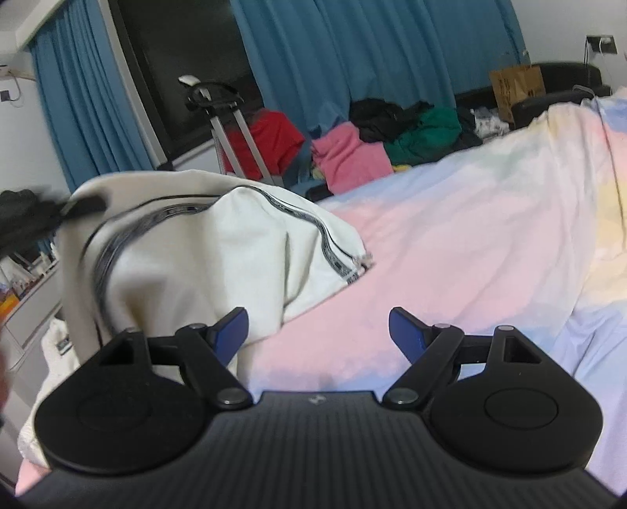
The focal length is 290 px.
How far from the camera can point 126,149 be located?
4.968ft

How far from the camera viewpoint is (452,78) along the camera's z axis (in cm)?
132.9

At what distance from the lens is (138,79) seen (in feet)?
4.788

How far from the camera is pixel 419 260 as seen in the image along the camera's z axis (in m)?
0.339

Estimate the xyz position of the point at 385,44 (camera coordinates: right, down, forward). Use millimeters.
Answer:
(351, -1100, 1291)

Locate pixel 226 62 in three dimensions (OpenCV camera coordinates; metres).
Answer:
(-0.570, -1.110, 1.448)

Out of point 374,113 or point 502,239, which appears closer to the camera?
point 502,239

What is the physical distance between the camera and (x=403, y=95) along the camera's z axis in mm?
1427

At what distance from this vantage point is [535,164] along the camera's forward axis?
386 millimetres

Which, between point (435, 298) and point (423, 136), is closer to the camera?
point (435, 298)

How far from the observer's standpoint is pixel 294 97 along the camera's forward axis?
1.437 m

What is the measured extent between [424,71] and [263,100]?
2.972ft

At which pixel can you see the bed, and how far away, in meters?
(451, 251), 0.329 meters

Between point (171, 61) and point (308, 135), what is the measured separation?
109.6cm

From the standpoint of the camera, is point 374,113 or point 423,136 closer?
point 423,136

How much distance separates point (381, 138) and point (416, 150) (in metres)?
0.227

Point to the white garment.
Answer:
(204, 251)

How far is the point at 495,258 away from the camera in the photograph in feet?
0.945

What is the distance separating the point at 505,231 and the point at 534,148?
0.267 m
